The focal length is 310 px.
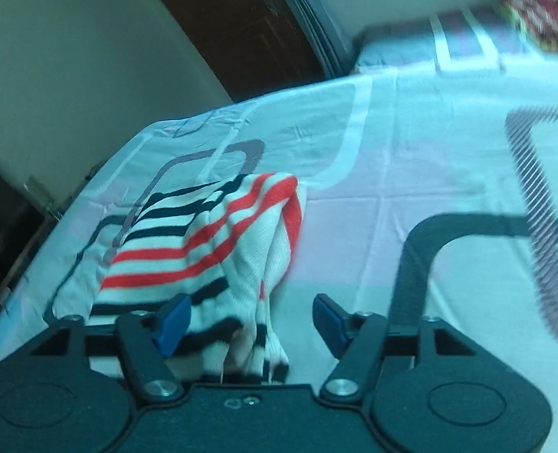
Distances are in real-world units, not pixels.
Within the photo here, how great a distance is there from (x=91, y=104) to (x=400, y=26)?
1.83 m

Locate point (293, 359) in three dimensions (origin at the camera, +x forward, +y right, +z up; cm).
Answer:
(20.1, 1.1, -9.1)

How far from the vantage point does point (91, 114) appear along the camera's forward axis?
150.8 centimetres

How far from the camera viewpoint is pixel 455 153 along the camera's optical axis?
25.1 centimetres

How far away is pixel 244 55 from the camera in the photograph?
1925mm

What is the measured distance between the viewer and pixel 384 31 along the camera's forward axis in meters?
1.38

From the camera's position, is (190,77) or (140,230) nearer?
(140,230)

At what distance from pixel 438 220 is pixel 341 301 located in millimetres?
97

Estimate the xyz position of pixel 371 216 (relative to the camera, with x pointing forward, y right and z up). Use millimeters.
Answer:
(255, 79, 9)

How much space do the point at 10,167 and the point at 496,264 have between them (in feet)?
6.01

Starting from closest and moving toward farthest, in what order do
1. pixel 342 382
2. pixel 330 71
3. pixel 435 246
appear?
pixel 342 382 < pixel 435 246 < pixel 330 71

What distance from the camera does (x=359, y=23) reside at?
149.6 centimetres

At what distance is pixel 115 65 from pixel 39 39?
1.846 feet

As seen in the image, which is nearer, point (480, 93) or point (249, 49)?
point (480, 93)

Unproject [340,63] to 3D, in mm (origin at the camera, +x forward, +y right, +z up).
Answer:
(1615, 373, 949)

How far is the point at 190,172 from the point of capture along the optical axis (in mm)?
507

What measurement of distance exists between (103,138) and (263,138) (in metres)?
1.57

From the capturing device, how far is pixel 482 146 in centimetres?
23.8

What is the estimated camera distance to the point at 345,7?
1.44 meters

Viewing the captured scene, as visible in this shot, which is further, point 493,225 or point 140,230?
point 140,230

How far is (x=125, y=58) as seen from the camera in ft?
5.34

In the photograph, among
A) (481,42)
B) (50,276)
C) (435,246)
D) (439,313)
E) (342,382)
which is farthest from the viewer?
(481,42)

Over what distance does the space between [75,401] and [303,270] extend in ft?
0.70
